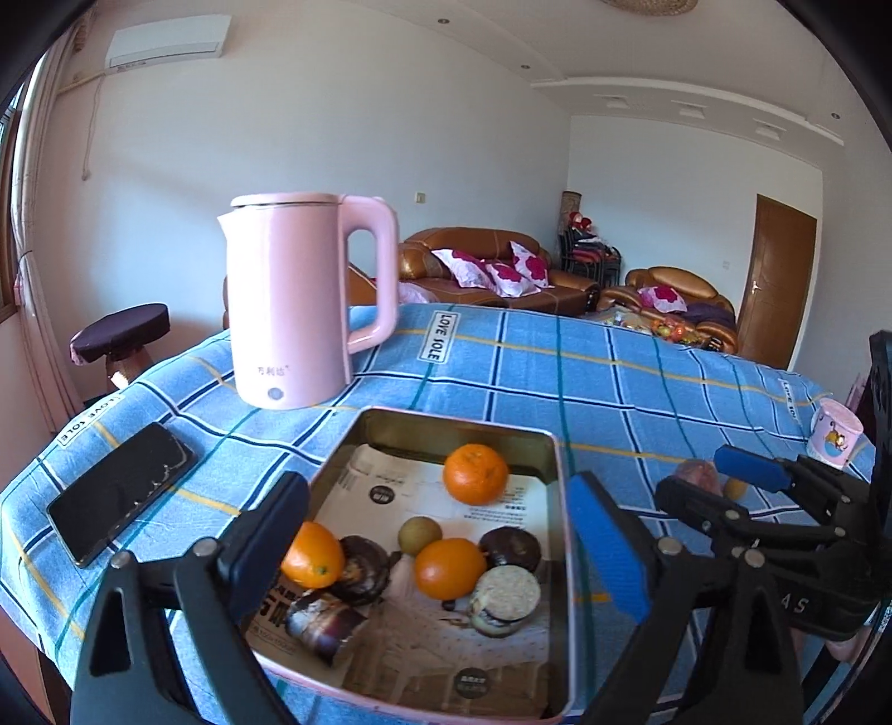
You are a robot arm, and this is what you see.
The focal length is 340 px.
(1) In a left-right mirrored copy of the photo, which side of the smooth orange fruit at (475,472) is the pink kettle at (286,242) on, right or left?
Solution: right
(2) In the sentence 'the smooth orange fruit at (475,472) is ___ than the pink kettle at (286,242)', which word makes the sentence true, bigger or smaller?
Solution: smaller
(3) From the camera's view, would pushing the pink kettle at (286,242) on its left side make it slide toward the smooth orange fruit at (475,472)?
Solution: yes
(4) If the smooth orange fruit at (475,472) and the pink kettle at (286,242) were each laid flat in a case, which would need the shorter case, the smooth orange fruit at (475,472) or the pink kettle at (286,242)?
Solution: the smooth orange fruit
